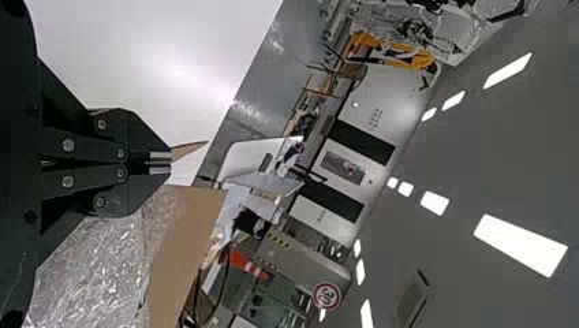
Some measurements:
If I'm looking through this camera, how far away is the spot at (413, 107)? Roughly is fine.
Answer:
9.9 m
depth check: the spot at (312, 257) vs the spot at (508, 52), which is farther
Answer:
The spot at (312, 257)
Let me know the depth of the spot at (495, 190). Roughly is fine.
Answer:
3.4 m
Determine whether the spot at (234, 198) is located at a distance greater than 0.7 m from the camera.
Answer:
Yes
